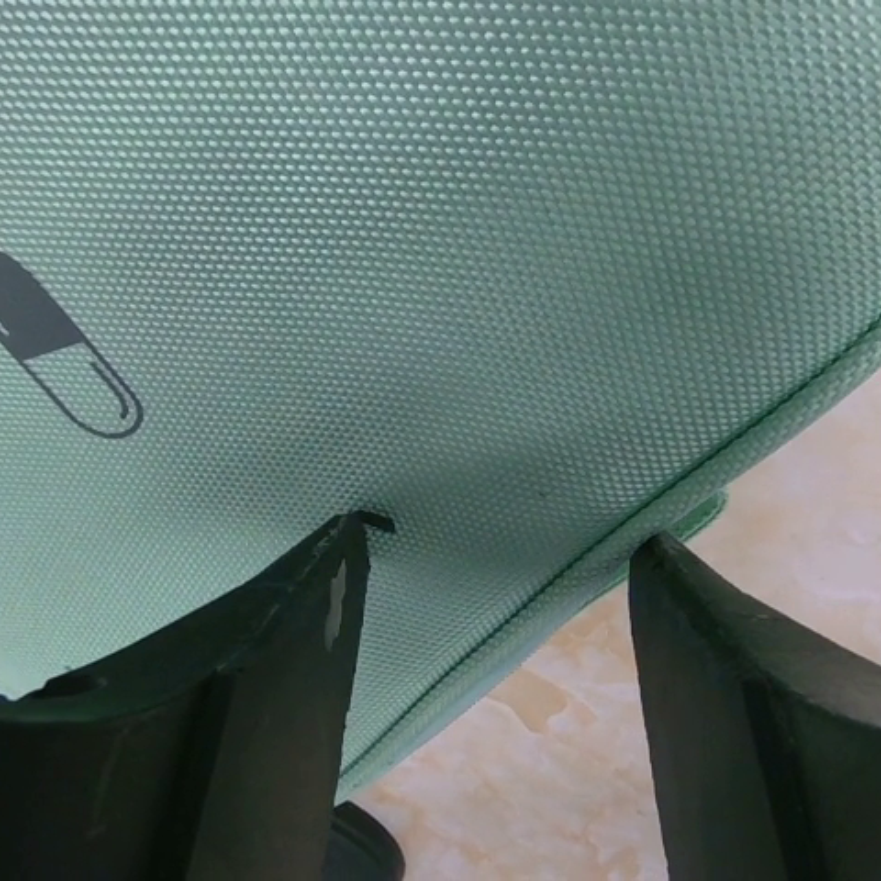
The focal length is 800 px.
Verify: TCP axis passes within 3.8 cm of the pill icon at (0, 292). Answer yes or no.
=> No.
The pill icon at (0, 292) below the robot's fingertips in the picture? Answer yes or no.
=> No.
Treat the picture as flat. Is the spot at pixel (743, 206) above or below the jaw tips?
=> Above.
